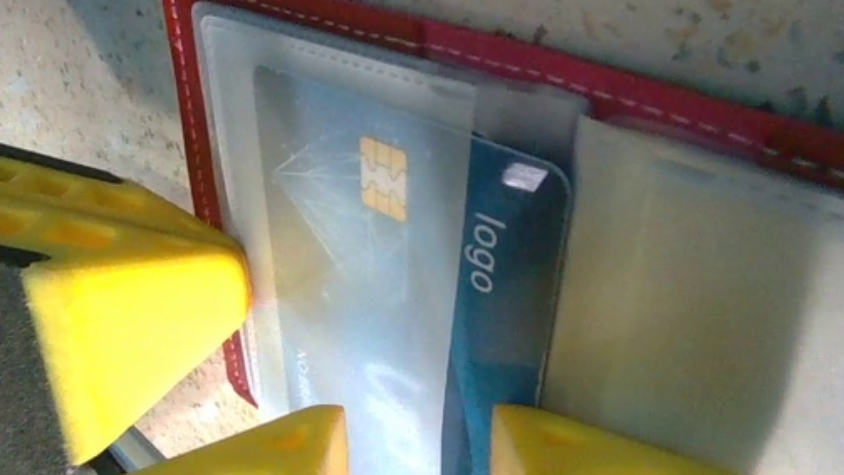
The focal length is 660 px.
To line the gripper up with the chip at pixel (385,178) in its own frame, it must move three centimetres up.
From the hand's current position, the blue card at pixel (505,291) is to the right.
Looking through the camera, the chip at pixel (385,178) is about nine centimetres away.
